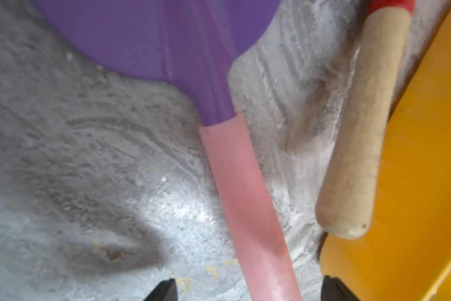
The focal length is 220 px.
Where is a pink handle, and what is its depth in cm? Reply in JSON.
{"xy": [251, 219], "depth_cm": 8.4}
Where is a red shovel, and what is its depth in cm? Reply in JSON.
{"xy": [344, 208], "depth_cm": 8.5}
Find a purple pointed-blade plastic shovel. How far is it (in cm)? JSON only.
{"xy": [161, 22], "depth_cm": 6.1}
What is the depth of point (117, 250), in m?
0.09
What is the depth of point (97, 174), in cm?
7.3
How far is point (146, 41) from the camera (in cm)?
6.1
